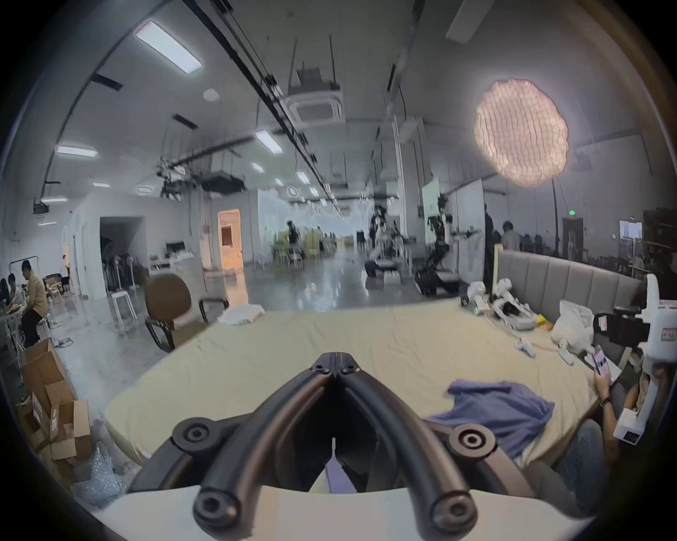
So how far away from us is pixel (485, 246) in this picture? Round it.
2.5 meters
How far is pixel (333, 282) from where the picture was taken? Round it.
4.3 meters
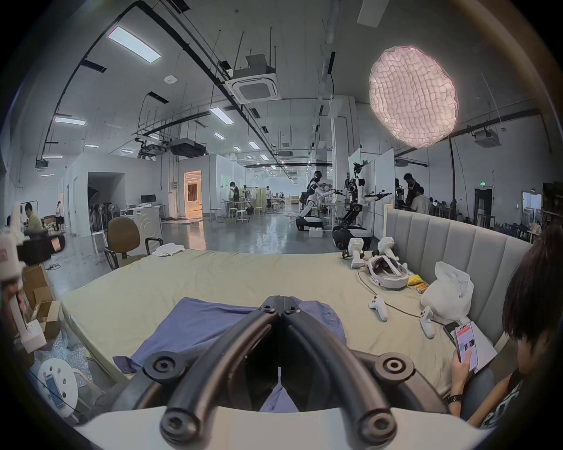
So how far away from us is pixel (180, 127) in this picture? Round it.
5.9 meters
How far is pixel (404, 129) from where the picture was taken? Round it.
1.0 meters
